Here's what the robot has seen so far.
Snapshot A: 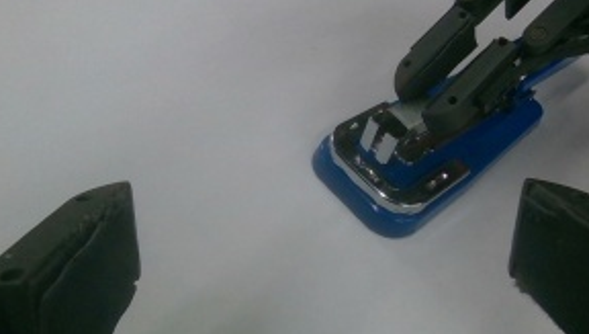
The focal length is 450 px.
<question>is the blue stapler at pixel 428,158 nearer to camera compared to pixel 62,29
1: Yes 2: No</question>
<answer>1</answer>
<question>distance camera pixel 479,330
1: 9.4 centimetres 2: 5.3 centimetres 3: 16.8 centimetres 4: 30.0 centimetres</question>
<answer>3</answer>
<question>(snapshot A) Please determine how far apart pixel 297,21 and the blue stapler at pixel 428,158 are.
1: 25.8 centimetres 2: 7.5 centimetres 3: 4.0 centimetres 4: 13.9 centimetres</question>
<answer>4</answer>
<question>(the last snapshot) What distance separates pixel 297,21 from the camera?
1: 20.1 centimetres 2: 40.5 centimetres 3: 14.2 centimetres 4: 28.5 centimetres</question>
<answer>4</answer>
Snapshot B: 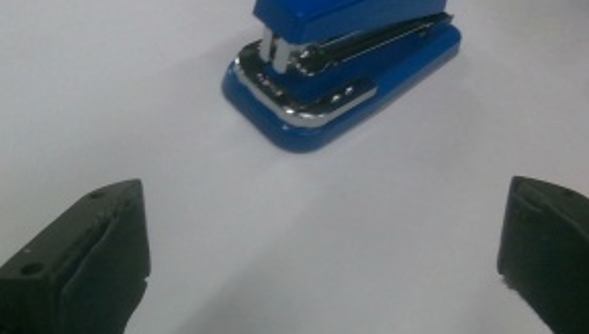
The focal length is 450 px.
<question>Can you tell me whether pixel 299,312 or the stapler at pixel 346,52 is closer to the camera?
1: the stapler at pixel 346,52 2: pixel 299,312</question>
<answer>2</answer>
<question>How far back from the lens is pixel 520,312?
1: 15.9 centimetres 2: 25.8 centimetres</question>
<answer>1</answer>
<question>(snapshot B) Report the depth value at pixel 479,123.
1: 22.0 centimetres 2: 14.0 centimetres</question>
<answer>1</answer>
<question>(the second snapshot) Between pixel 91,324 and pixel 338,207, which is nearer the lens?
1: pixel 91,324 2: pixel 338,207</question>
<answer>1</answer>
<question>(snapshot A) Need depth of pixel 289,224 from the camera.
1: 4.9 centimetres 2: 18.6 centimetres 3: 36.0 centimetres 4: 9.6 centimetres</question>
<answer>2</answer>
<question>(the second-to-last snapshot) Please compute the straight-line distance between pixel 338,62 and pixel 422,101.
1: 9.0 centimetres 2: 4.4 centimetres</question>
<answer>1</answer>
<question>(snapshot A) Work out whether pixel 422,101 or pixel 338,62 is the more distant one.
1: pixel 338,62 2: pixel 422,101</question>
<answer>1</answer>
